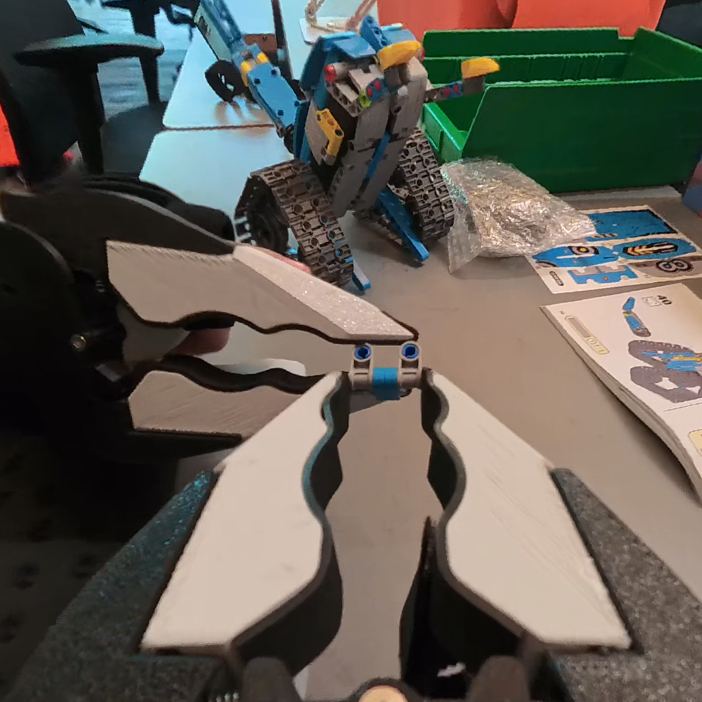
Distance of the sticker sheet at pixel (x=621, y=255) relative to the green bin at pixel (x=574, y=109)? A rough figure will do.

About 142 millimeters.

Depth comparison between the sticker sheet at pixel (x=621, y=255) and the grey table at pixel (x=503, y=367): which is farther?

The sticker sheet is further.

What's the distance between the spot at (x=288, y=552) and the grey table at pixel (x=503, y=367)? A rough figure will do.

~267 millimeters

